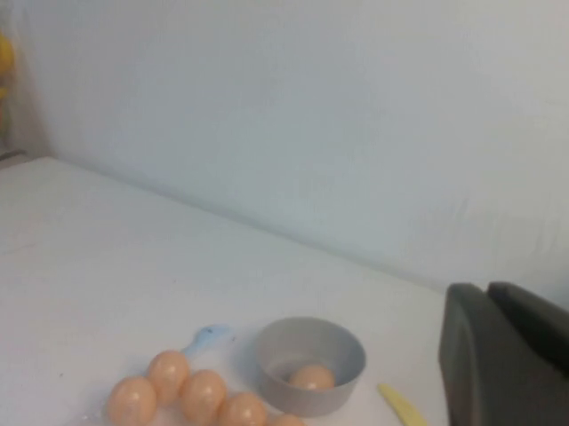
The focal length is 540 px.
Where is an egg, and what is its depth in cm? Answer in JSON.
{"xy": [131, 406], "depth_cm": 48.3}
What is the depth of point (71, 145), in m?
1.148
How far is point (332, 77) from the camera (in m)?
0.780
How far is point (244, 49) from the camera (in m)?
0.836
